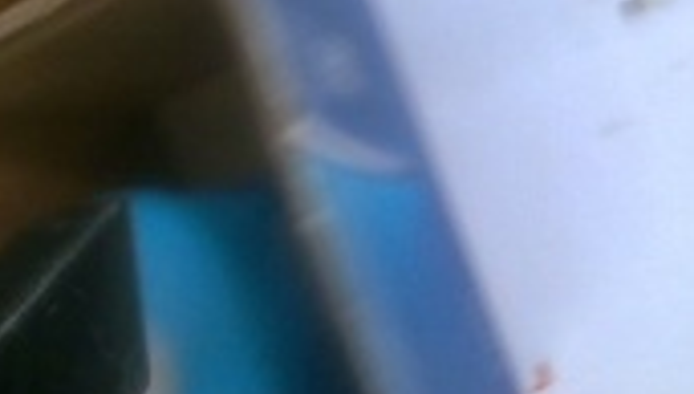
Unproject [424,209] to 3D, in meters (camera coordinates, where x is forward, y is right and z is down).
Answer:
(0.275, 0.024, 0.004)

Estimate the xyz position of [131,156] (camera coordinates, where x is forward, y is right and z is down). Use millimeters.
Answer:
(314, -76, -14)

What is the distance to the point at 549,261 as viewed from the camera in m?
0.315

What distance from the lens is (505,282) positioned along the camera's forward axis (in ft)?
1.049

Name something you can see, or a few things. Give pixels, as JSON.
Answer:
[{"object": "box", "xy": [363, 205]}]

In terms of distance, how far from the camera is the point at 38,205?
0.818 feet

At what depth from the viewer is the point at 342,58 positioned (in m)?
0.233

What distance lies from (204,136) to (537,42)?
5.04 inches

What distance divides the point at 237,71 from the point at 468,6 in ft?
0.290

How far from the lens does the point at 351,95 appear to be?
225 mm

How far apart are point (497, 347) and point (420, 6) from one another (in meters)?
0.127

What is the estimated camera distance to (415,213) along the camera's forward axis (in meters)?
0.257

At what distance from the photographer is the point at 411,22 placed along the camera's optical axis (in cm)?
31.9

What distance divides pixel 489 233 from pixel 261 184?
0.087m

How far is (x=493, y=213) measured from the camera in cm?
31.9
